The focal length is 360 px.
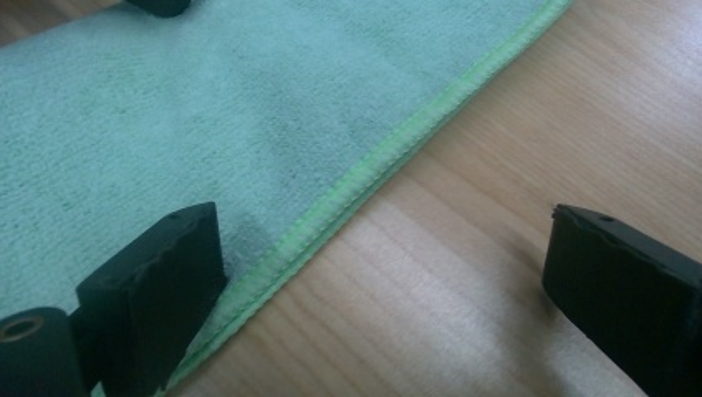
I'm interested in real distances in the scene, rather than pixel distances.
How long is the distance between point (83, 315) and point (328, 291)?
5.7 cm

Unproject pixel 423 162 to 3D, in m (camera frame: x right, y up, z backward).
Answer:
(0.023, 0.011, -0.116)

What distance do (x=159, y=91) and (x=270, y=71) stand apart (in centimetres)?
3.3

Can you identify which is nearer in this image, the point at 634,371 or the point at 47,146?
the point at 634,371

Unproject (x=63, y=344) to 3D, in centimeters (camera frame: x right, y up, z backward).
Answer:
(-4.0, -2.0, -4.9)

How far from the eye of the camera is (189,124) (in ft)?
0.333

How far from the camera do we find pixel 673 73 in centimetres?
13.1

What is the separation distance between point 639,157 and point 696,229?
1.02 inches

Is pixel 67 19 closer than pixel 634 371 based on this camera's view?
No

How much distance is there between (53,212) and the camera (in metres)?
0.091

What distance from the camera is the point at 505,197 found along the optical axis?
0.111 meters

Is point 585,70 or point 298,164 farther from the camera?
point 585,70

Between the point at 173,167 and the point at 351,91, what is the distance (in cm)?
5.4

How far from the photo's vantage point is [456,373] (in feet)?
0.298

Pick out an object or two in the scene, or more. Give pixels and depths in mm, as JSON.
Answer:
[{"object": "towel", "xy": [207, 124], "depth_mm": 102}]

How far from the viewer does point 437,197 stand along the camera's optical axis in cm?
11.1

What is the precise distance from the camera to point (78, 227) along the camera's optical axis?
8.9 centimetres

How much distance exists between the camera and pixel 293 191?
94 mm
